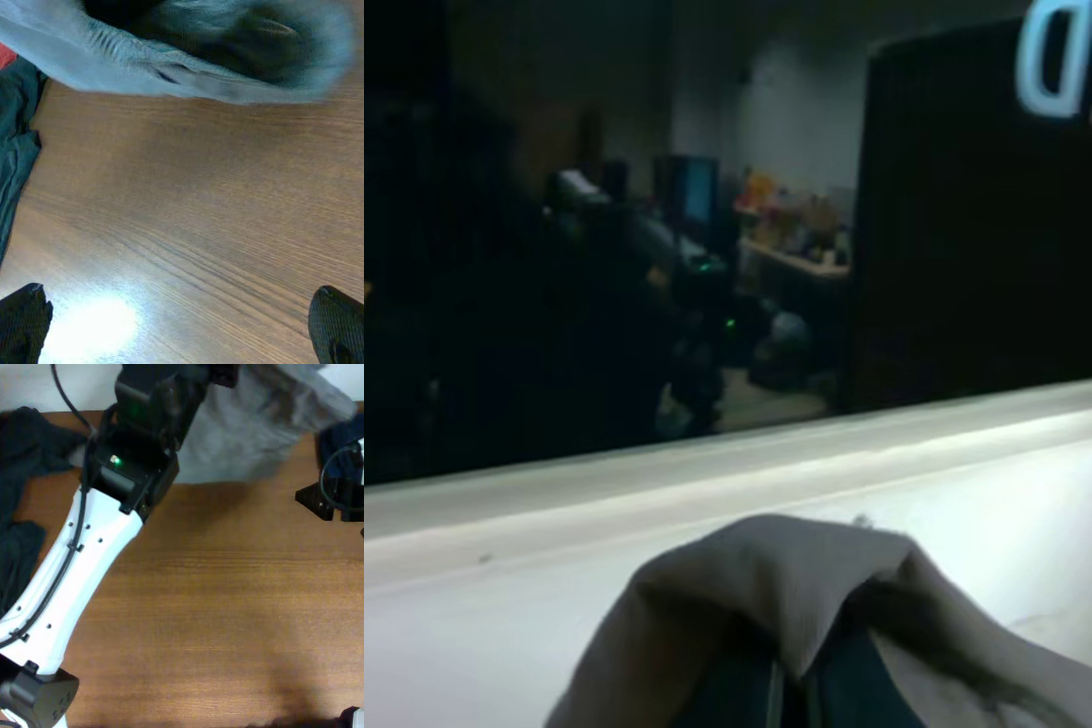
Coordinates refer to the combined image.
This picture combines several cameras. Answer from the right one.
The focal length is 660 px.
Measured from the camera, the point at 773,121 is 380mm away.
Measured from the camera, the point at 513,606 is 381mm away.
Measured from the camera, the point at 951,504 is 480mm away.
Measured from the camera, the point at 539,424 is 389mm away.
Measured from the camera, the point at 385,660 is 366mm away.
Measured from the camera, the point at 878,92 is 395mm away.
